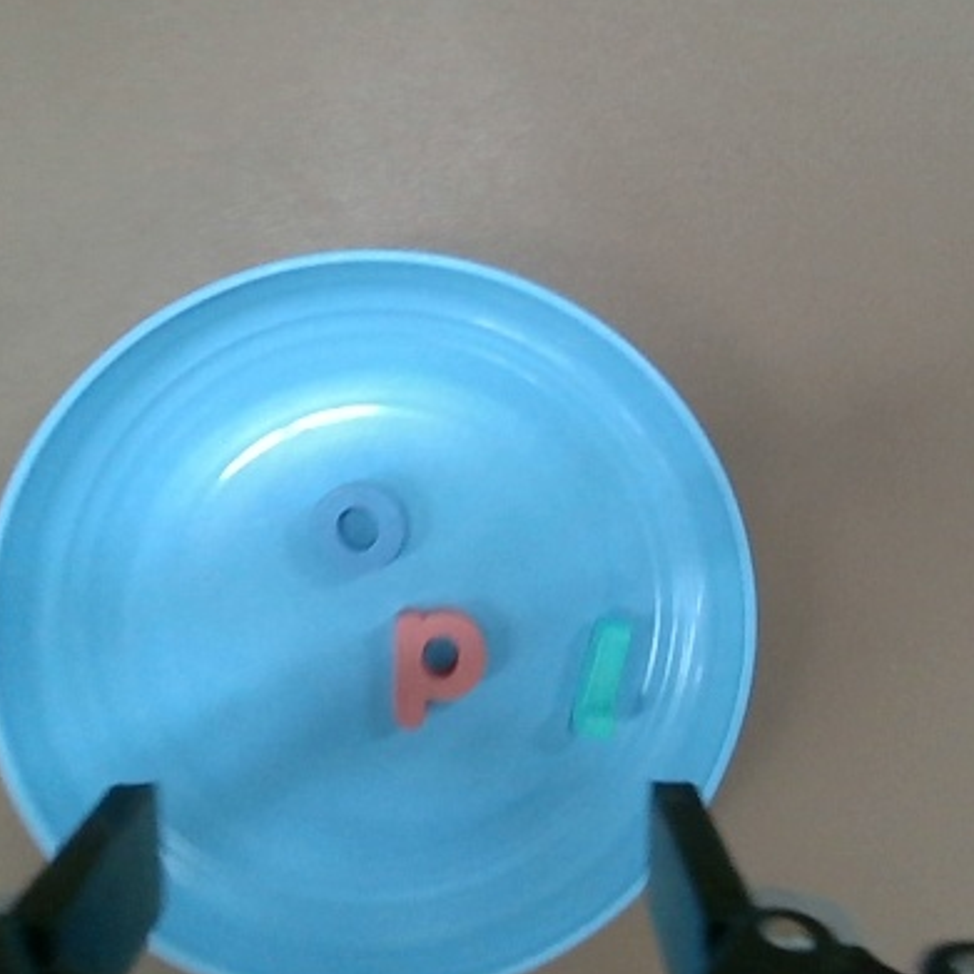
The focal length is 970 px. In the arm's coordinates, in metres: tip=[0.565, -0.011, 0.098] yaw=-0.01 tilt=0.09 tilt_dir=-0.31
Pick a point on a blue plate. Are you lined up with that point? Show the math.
Blue plate: pixel (367, 561)
Going straight down, the gripper lands at: (396, 637)
Gap right in the picture ≈ -0.007 m
Gap up in the picture ≈ 0.021 m
Picture right, in the arm's axes = (cos(yaw), sin(yaw)) = (cos(-0.01), sin(-0.01)) = (1.000, -0.010)
Picture up, in the arm's axes = (-sin(yaw), cos(yaw)) = (0.010, 1.000)
Move = gap right × picture right + gap up × picture up = -0.007 × (1.000, -0.010) + 0.021 × (0.010, 1.000) = (-0.007, 0.021) m
New position = tip + move = (0.565, -0.011) + (-0.007, 0.021) = (0.558, 0.010) m
Distance to move = √((-0.007)² + 0.021²) = 0.022 m
Lined up (within 0.02 m)? 0.022 ≥ 0.02, so no
